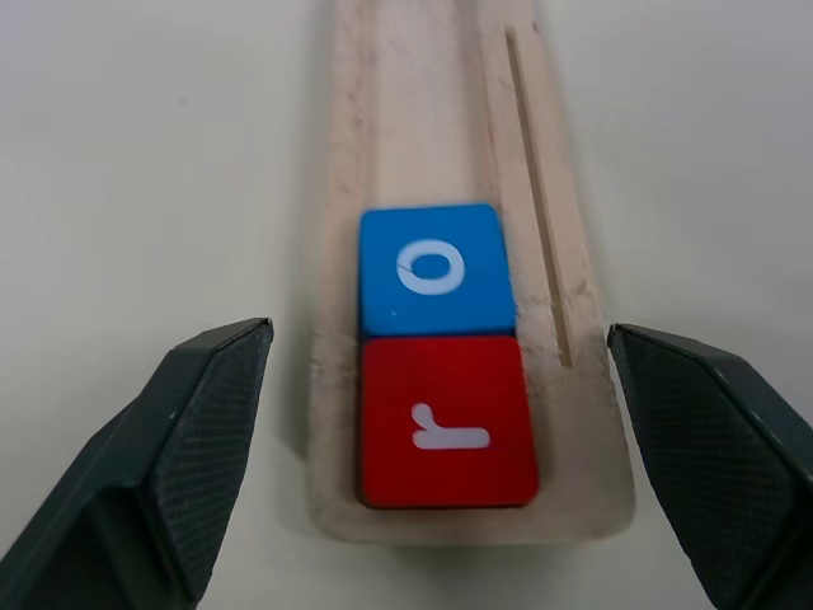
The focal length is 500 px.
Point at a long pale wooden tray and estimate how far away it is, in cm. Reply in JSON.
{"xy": [432, 164], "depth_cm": 12.9}
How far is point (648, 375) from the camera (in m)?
0.085
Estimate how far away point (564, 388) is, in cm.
9.9
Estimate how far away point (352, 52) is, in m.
0.144
